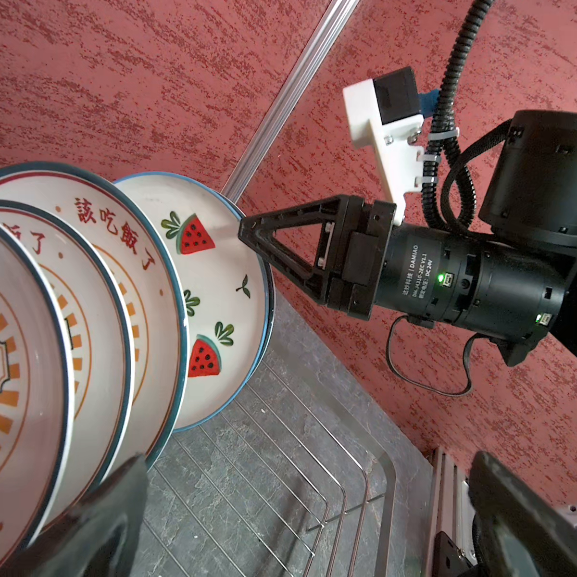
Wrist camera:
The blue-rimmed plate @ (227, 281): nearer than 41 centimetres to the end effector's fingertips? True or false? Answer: True.
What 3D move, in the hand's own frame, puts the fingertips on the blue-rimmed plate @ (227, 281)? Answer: Left by 6.7 centimetres, down by 3.3 centimetres, forward by 19.0 centimetres.
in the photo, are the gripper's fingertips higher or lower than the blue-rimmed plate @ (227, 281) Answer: Lower.
